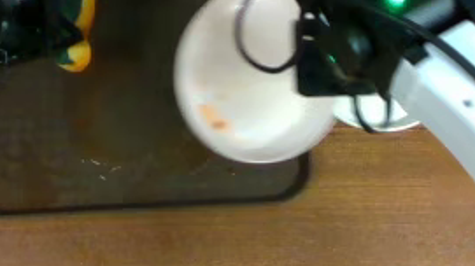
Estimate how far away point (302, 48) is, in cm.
68.3
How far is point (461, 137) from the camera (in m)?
0.481
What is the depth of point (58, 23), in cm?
90.6
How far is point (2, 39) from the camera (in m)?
0.818
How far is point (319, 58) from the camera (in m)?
0.681
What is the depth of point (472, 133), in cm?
46.9
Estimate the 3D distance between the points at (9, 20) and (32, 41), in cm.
3.3
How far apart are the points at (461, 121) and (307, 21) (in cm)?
23.6
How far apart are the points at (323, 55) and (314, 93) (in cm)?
3.4
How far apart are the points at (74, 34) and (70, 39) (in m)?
0.012
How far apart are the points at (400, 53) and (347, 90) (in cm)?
19.6
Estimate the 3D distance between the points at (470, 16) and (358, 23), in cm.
6.8
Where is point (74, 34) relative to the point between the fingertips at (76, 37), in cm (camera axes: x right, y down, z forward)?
-0.1, -0.3, -0.8
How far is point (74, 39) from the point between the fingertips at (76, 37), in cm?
1.1
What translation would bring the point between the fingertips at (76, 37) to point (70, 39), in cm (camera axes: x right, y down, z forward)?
-0.3, 0.3, -1.8
